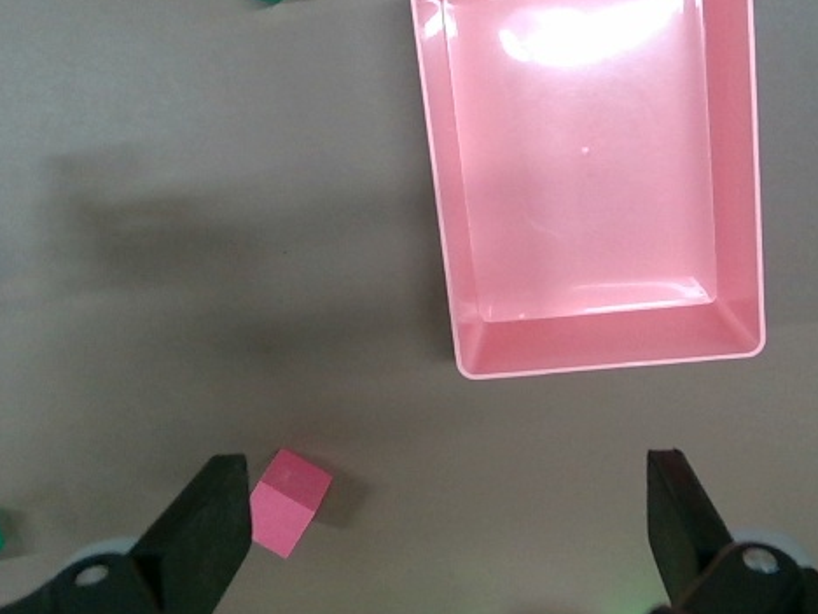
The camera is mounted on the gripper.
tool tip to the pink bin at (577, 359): 39 cm
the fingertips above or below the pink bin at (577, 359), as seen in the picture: below
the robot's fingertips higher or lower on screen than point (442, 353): lower
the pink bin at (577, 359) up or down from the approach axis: down
